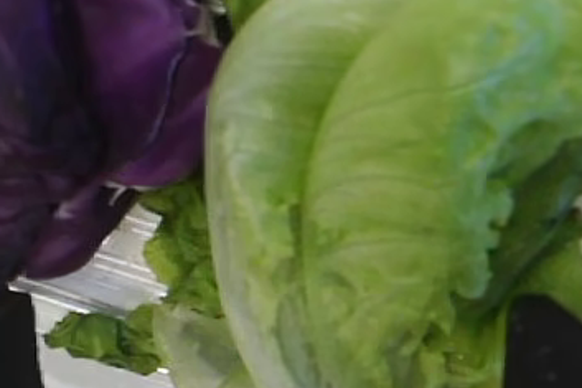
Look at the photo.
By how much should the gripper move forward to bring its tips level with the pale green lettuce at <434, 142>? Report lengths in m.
0.011m
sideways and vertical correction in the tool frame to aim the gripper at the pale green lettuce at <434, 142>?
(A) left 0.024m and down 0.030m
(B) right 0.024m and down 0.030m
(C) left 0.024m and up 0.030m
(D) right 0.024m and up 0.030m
(D) right 0.024m and up 0.030m
